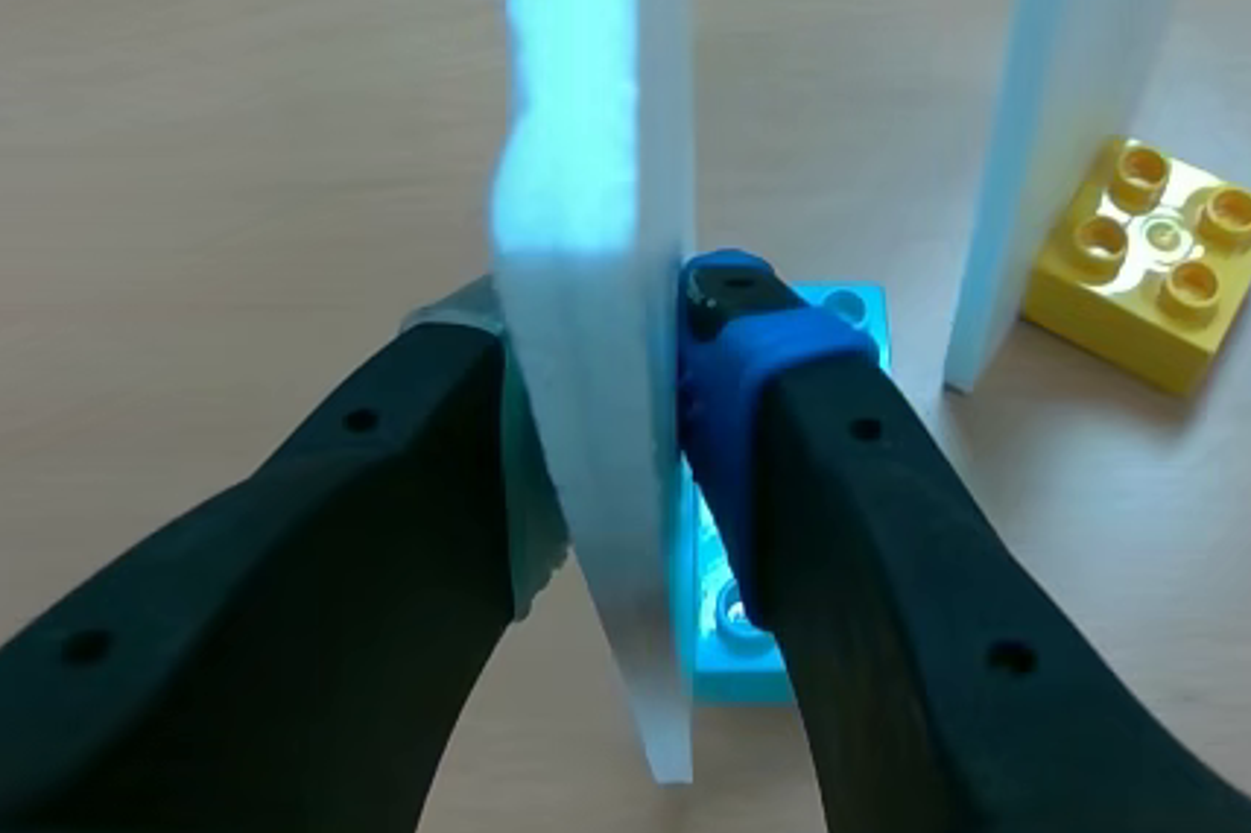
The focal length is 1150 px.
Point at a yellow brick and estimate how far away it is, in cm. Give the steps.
Position in the image: (1153, 258)
Endpoints: (1102, 355), (1196, 167)
Span in the image = √((1196 − 1102)² + (355 − 167)²) = 210 px
Real span ≈ 3.6 cm
Depth = focal length × real span ÷ span in the image = 1150 × 3.6 ÷ 210 = 19.7 cm
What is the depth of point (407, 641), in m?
0.09
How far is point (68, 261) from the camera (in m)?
0.25
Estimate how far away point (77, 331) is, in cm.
23.7
